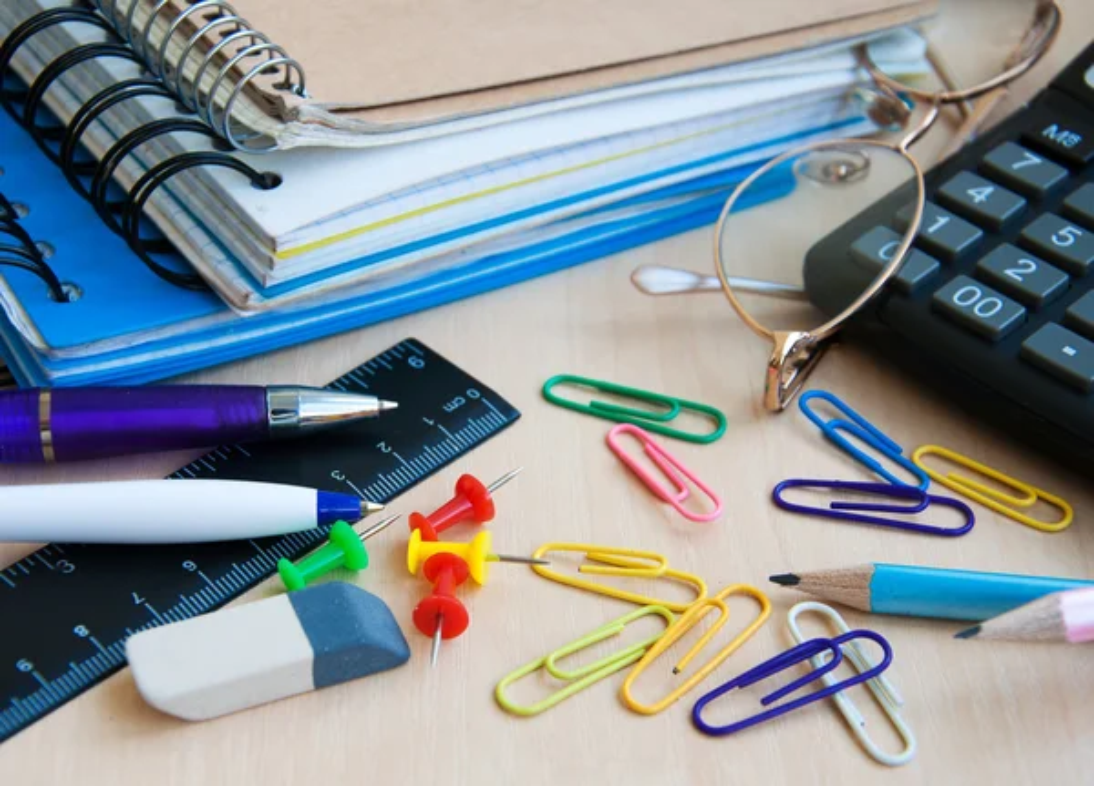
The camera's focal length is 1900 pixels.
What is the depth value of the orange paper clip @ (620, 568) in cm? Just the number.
26.1

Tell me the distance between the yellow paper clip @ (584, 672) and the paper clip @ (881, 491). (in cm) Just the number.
5.6

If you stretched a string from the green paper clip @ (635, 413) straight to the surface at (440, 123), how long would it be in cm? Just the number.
5.4

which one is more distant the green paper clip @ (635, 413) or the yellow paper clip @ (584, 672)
green paper clip

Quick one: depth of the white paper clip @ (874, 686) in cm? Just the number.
24.8

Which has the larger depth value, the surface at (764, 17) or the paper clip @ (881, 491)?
surface at (764, 17)

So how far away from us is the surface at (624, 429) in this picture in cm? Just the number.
28.3

